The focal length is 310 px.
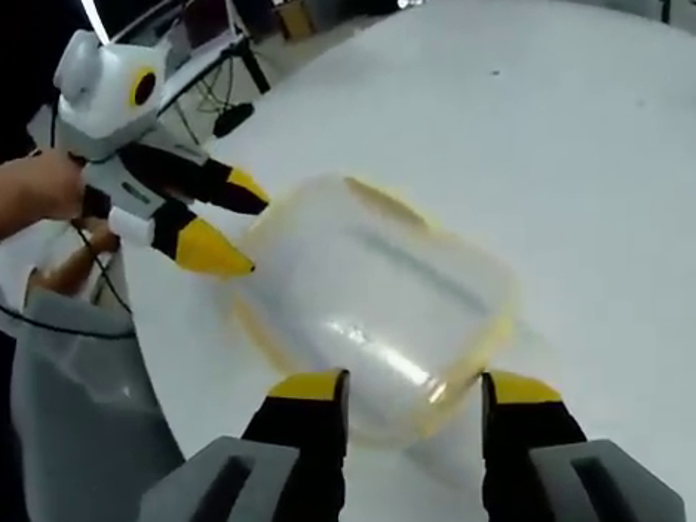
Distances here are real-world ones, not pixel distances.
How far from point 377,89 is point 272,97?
11.24 inches

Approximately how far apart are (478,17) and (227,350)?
0.806 m

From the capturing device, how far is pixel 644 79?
235mm

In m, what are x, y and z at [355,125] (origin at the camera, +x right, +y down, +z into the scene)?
(0.005, -0.177, 0.387)

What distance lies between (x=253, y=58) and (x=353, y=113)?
1.914 feet

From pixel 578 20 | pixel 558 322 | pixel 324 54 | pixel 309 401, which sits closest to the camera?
pixel 309 401

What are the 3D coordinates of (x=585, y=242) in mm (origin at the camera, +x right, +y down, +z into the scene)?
(173, -11, 183)

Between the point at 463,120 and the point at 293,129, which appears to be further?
the point at 293,129

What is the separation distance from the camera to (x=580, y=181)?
209mm

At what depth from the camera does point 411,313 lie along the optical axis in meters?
0.194

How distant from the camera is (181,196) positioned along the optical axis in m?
0.224

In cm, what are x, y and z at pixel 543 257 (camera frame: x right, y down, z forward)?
(13.9, -0.1, 19.3)

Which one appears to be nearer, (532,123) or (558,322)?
(558,322)

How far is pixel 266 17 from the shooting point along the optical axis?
383.7 cm

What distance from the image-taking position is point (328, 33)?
3.685m

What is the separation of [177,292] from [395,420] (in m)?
0.301

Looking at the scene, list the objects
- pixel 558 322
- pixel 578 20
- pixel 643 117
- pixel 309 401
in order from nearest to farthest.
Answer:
1. pixel 309 401
2. pixel 558 322
3. pixel 643 117
4. pixel 578 20

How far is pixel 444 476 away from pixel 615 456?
140 mm

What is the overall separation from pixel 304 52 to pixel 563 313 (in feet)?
13.901

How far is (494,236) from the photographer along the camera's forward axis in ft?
0.721

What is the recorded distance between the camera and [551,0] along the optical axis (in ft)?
1.689

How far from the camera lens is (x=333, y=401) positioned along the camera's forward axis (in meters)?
0.087

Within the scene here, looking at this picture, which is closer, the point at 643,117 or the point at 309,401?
the point at 309,401
